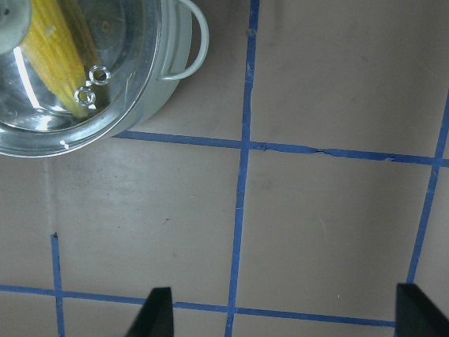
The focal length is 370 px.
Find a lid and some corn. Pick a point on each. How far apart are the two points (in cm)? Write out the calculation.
Lid: at (80, 30), depth ~ 38.1 cm
Corn: at (48, 45), depth ~ 34.2 cm
Offset in the image plane ~ 3.0 cm
Depth offset = 38.1 - 34.2 = 3.9 cm
Total distance = sqrt(offset in the image plane**2 + depth offset**2) = sqrt(3.0**2 + 3.9**2) = 4.9 cm
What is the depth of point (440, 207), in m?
0.468
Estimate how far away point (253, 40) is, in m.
0.422
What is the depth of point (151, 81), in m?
0.308
